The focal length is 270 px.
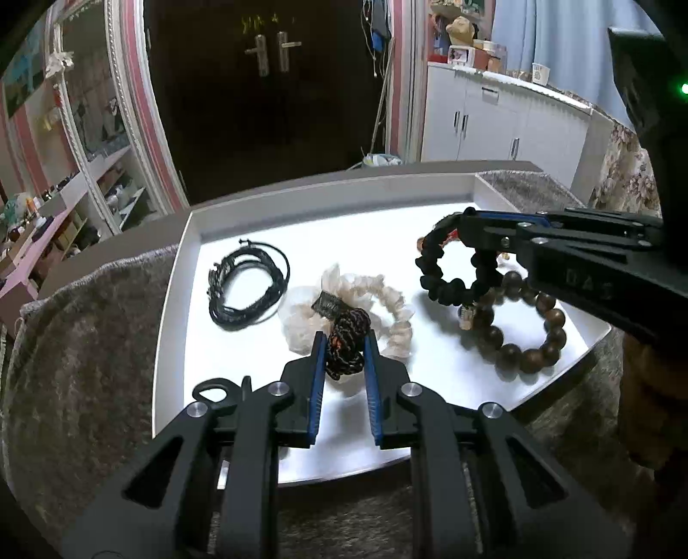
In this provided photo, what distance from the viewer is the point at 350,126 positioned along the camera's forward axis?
158.5 centimetres

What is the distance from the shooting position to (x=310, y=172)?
5.718 ft

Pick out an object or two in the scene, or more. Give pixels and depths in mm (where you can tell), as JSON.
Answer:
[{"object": "cream scrunchie", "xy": [387, 310]}, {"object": "white tray", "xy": [301, 194], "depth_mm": 254}, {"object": "dark braided cord", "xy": [346, 344]}, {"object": "black bracelet", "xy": [447, 282]}]

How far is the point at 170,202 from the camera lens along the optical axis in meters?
1.28

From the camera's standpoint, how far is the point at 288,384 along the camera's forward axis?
3.16 inches

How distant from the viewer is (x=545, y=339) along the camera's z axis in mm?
165

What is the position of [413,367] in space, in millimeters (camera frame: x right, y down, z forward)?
(45, 61, 163)

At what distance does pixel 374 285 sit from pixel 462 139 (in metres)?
1.33

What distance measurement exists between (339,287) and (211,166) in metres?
1.69

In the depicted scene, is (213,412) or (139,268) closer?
(213,412)

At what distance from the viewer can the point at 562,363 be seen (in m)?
0.15

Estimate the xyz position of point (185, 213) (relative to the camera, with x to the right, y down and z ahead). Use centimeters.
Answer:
(-21.5, -8.3, 30.9)

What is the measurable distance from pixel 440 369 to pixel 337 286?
0.295ft

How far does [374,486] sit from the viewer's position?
0.370 feet

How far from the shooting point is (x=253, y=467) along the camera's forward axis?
0.05 metres

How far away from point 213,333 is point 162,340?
0.04m

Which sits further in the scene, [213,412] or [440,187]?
[440,187]
